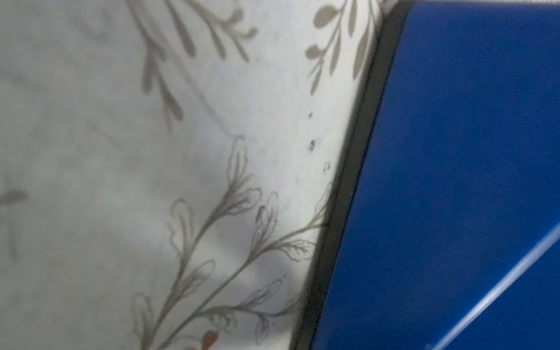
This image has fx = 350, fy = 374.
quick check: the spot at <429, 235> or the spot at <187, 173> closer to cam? The spot at <187, 173> is in front.
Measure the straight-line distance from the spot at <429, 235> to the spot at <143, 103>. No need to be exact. ~7 cm
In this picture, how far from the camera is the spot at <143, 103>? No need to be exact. About 6 cm.
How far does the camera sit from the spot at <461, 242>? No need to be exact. Its depth is about 8 cm.
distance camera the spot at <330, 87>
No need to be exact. Looks like 9 cm.
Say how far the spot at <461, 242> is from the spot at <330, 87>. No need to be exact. Straight line: 5 cm.
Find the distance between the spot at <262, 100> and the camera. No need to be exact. Maybe 7 cm.
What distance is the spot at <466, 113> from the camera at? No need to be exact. It's roughly 8 cm from the lens.
